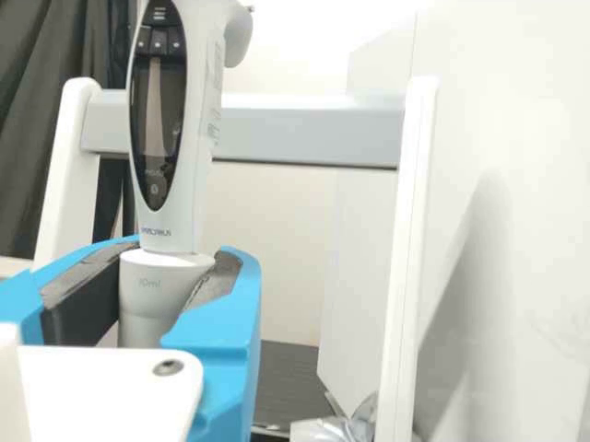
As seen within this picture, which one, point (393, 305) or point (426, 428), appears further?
point (426, 428)

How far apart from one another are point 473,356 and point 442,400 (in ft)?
0.190

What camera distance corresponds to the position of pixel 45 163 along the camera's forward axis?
3.405 feet

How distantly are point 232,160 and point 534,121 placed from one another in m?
0.205

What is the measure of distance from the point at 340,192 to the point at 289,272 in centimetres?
61.1

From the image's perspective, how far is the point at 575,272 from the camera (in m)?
0.233

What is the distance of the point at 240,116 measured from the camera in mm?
292

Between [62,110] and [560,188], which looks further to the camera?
[62,110]

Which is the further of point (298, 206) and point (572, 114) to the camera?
point (298, 206)

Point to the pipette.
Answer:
[205, 102]

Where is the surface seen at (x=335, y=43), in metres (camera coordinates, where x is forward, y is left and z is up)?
(0.993, -0.089, 0.436)

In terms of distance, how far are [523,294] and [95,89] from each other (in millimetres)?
358

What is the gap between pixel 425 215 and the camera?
0.254 metres

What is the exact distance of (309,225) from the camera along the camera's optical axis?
1.080 metres

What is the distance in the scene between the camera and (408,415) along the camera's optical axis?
0.242m

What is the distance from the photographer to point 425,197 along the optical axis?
0.255 meters

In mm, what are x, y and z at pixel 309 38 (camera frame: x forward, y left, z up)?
(1008, -26, 456)

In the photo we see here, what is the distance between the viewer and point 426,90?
0.862 ft
